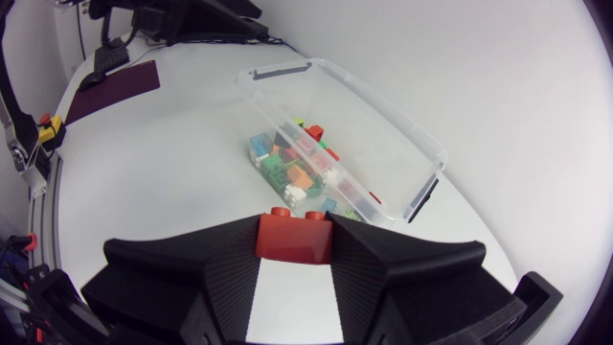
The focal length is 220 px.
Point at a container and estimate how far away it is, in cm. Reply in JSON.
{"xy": [332, 119], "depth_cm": 39.7}
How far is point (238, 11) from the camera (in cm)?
21.6
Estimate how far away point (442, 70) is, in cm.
43.4
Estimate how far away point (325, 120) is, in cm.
41.2
